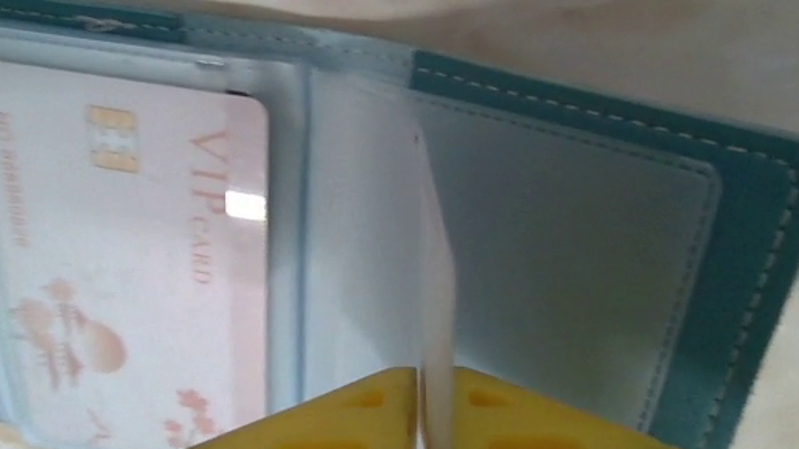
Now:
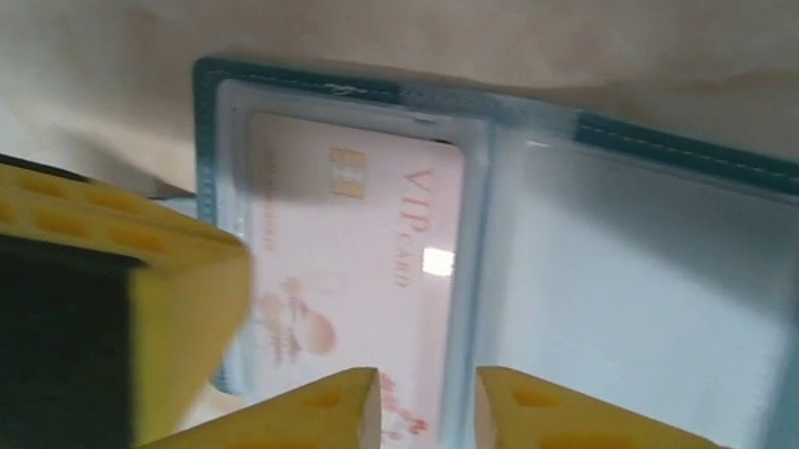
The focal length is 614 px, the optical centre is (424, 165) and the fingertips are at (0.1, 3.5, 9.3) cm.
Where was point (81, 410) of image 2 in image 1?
out of view
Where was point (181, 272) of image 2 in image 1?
out of view
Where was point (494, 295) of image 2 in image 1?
[325, 286]
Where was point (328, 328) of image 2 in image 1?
[114, 340]
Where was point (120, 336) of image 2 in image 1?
out of view
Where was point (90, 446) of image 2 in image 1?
out of view
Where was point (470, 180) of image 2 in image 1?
[281, 144]
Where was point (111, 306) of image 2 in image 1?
out of view
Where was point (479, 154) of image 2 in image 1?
[292, 109]
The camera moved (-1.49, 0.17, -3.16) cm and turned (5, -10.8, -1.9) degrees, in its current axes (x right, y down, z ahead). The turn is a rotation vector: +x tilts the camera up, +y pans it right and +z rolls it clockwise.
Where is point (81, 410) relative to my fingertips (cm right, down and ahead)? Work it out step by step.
In image 1: out of view, so can't triangulate
Depth: about 8.8 cm
Right of the camera = (x - centre x) * depth / focal length = (81 - 424) * 8.8 / 614 = -4.9 cm
Down from the camera = (y - centre y) * depth / focal length = (410 - 165) * 8.8 / 614 = 3.5 cm
Offset = (right, down, depth) - fingertips = (-4.9, 3.5, 8.8) - (0.1, 3.5, 9.3) = (-5.0, 0.0, -0.5) cm
Is that point where the fingertips would close? no
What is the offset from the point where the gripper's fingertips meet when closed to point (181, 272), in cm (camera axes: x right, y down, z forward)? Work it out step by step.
In image 1: out of view, so can't triangulate
Depth: about 9.7 cm
Right of the camera = (x - centre x) * depth / focal length = (181 - 424) * 9.7 / 614 = -3.8 cm
Down from the camera = (y - centre y) * depth / focal length = (272 - 165) * 9.7 / 614 = 1.7 cm
Offset = (right, down, depth) - fingertips = (-3.8, 1.7, 9.7) - (0.1, 3.5, 9.3) = (-3.9, -1.8, 0.4) cm
Is that point where the fingertips would close? maybe
